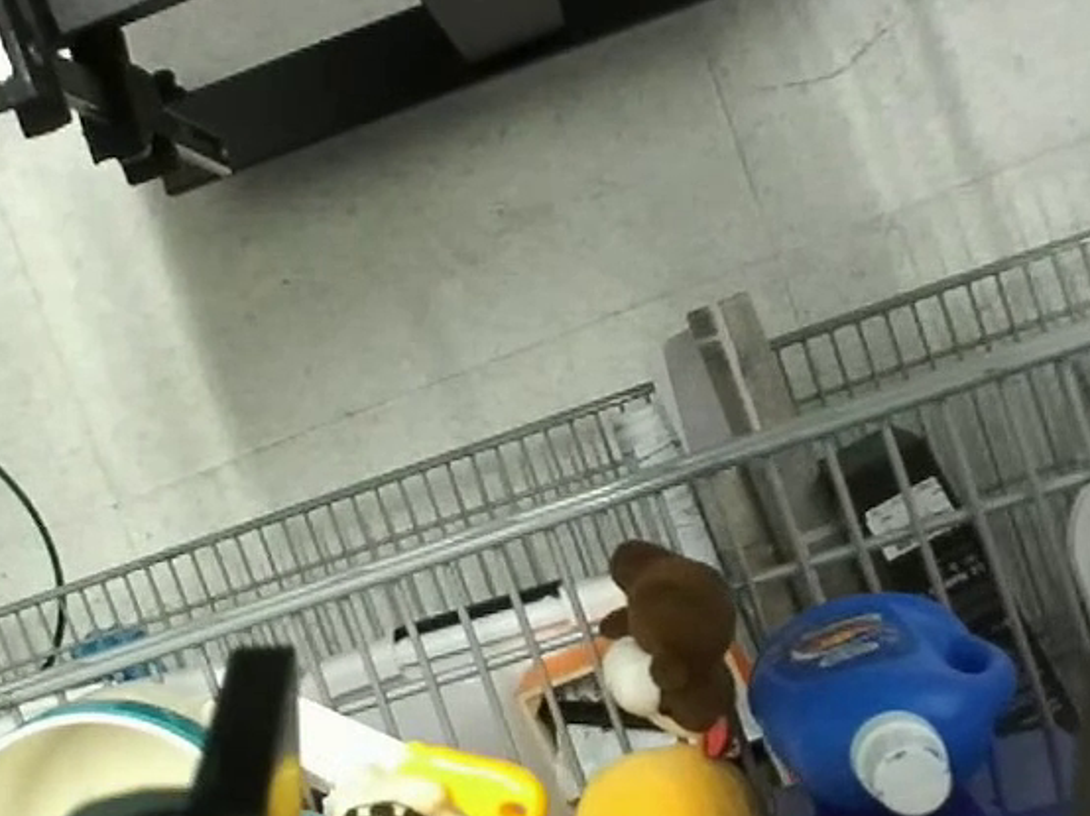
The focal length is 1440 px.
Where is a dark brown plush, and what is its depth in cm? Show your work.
Location: (681, 622)
Opposite edges: (616, 549), (736, 699)
Apparent size = √((736 - 616)² + (699 - 549)²) = 192 px
Physical size ≈ 6.5 cm
Depth = focal length × physical size / apparent size = 1440 × 6.5 / 192 = 48.8 cm
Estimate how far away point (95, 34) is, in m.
0.505
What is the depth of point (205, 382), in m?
1.264
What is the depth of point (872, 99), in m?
1.143
